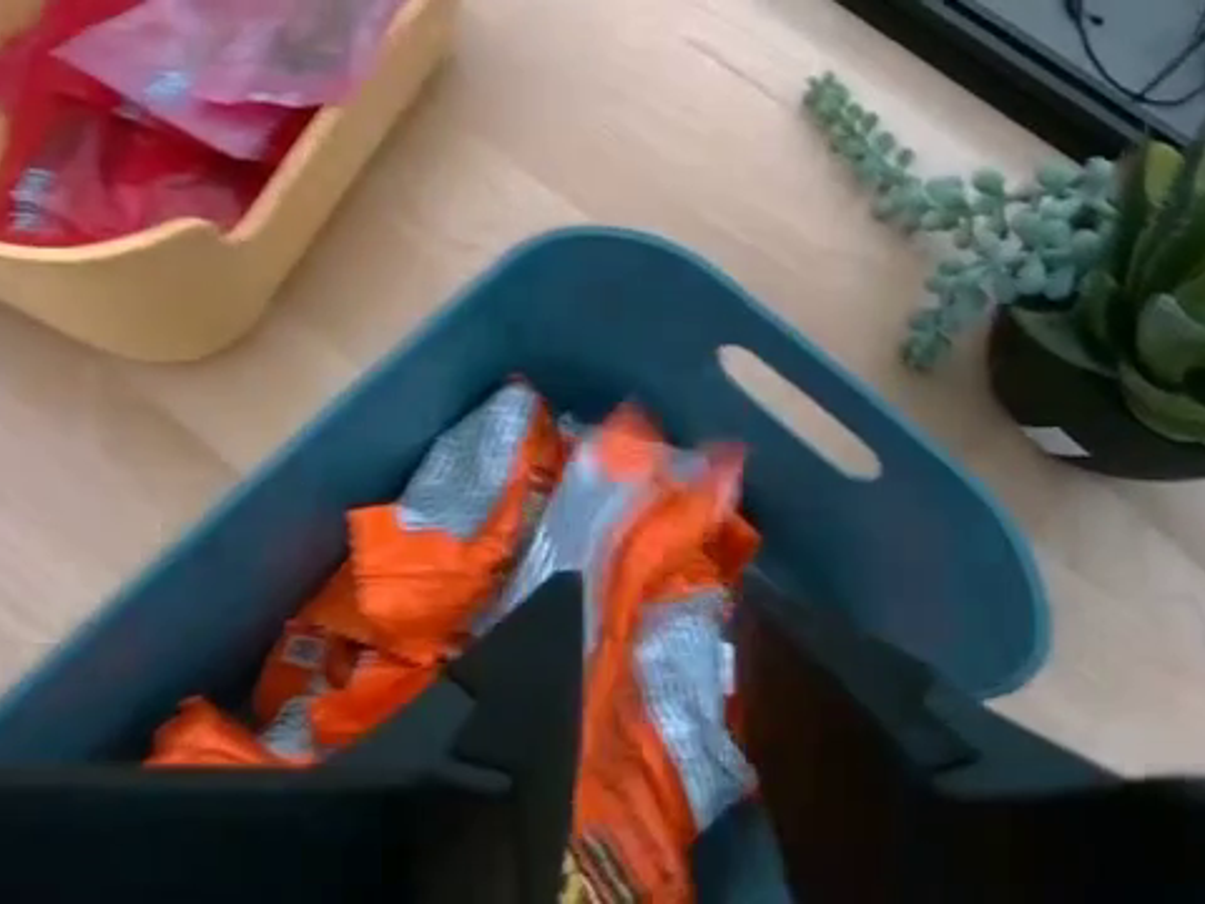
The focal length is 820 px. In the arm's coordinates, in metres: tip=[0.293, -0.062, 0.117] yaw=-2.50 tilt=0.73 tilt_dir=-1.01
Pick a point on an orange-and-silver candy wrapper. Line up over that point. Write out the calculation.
Orange-and-silver candy wrapper: at (646, 691)
Where the gripper would land: (604, 667)
Offset right in the image ≈ 0.010 m
Offset up in the image ≈ -0.005 m
Image right, in the arm's axes = (cos(yaw), sin(yaw)) = (cos(-2.50), sin(-2.50)) = (-0.801, -0.598)
Image up, in the arm's axes = (-sin(yaw), cos(yaw)) = (0.598, -0.801)
Move = offset right × image right + offset up × image up = 0.010 × (-0.801, -0.598) + (-0.005) × (0.598, -0.801) = (-0.011, -0.002) m
New position = tip + move = (0.293, -0.062) + (-0.011, -0.002) = (0.282, -0.064) m
Length of the move = √((-0.011)² + (-0.002)²) = 0.011 m
Lined up to begin with (within 0.02 m)? 0.011 < 0.02, so yes
